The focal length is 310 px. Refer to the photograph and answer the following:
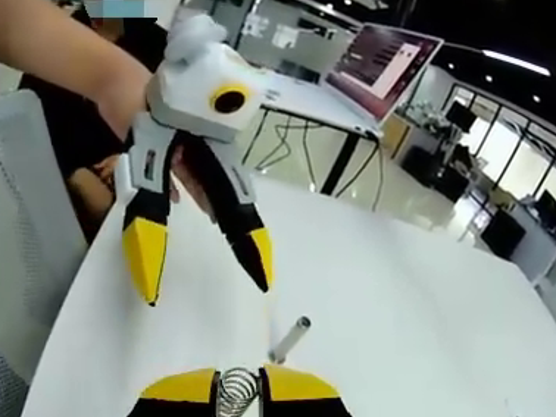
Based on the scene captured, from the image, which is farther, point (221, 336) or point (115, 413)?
point (221, 336)

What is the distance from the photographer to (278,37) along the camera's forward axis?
4.963 metres

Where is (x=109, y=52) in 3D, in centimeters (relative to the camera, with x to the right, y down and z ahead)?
(-13.9, -14.2, 21.9)

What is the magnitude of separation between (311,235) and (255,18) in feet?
18.364

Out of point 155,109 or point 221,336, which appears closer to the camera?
point 155,109

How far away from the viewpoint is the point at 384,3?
4520mm

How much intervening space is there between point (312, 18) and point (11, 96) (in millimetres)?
5880

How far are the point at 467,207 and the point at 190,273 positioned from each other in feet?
18.602

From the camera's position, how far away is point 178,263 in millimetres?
318

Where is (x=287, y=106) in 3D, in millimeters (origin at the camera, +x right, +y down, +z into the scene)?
(21, -181, 536)

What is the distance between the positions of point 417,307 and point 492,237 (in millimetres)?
4691

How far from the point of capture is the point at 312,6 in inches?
189.41

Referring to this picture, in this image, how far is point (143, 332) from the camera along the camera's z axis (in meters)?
0.230

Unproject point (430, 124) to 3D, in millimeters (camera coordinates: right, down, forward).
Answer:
(2634, -1465, 4771)

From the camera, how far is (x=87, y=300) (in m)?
0.229

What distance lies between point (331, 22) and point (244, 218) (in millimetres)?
5938

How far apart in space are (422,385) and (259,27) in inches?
226.97

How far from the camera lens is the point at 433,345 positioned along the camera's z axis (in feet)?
1.187

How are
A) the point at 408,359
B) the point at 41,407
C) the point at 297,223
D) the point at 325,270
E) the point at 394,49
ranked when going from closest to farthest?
the point at 41,407 < the point at 408,359 < the point at 325,270 < the point at 297,223 < the point at 394,49

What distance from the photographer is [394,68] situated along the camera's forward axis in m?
0.599

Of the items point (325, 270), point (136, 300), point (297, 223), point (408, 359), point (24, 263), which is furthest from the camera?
point (297, 223)

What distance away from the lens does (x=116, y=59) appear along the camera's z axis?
0.733 ft

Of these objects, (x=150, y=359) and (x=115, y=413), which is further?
(x=150, y=359)
